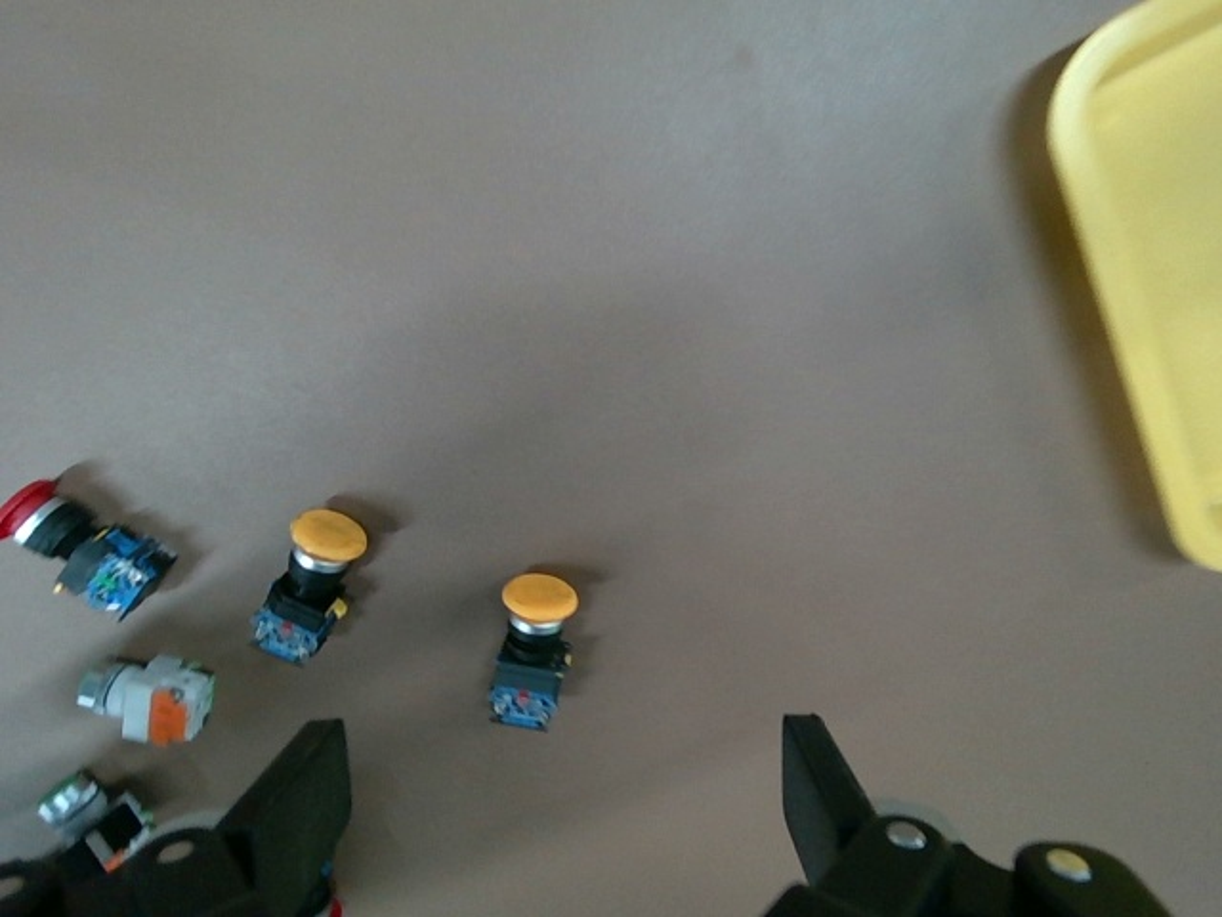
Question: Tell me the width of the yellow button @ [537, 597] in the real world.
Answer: 0.038 m

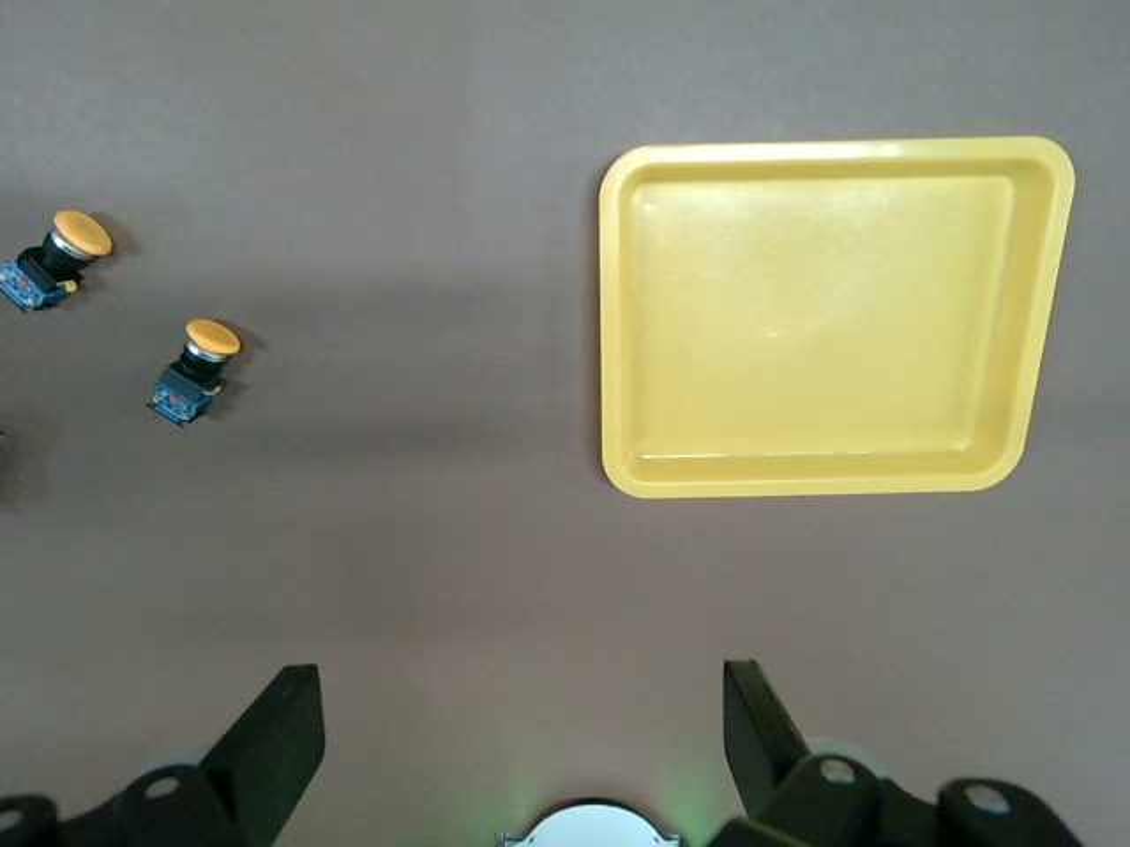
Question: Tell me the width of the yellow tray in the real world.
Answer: 0.332 m

